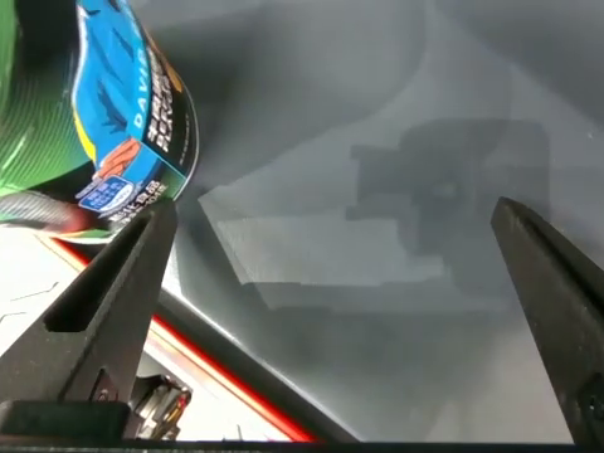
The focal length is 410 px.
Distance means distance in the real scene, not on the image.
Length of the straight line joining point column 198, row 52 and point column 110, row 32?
2.5 inches
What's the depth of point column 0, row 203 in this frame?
3.1 inches
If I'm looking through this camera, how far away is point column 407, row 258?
5.5 inches
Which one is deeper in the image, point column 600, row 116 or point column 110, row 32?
point column 600, row 116
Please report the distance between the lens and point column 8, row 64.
2.5 inches
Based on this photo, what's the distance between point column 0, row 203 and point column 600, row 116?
7.2 inches
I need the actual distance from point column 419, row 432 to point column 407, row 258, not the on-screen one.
2.2 inches
